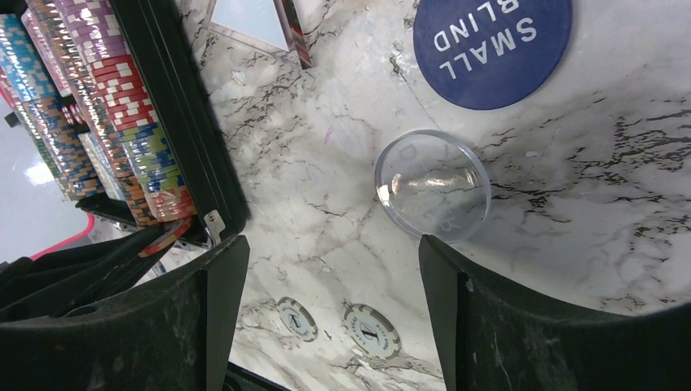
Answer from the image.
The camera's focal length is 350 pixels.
Q: Of the two, point x=622, y=112 and point x=163, y=203, which one is farther back?
A: point x=163, y=203
Q: Is point x=564, y=38 set back farther from the camera than point x=228, y=317?
A: nope
Q: Which is further into the scene, point x=330, y=320 or point x=513, y=59?
A: point x=330, y=320
Q: Range to point x=212, y=297 in centimetres?
A: about 11 centimeters
